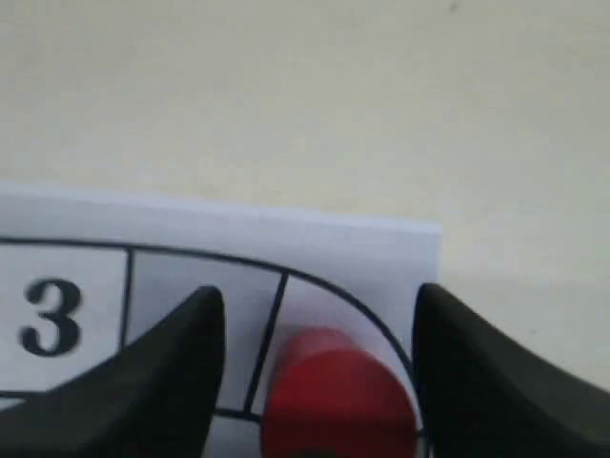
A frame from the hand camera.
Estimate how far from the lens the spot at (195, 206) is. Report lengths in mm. 157 millimetres
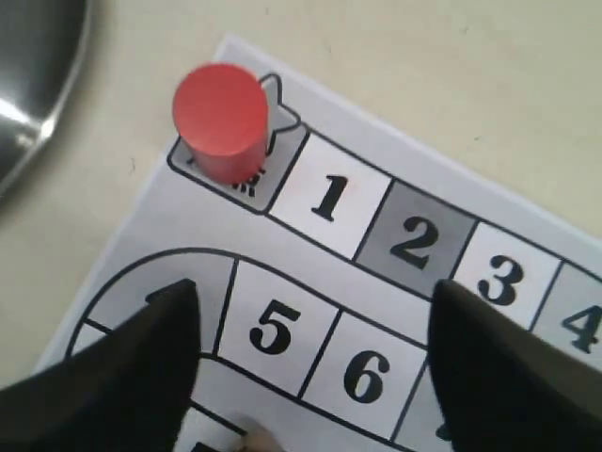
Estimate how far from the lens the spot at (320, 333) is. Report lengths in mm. 215 millimetres
